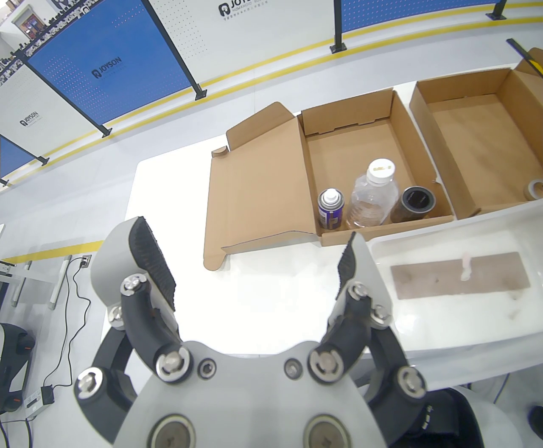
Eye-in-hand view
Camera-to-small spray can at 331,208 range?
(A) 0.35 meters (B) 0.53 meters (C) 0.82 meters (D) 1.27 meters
(A)
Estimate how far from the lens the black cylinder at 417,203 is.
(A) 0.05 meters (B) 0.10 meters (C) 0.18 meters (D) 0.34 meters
(D)
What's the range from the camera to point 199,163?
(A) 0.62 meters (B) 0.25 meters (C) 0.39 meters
(A)
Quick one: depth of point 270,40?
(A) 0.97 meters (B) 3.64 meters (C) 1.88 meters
(C)
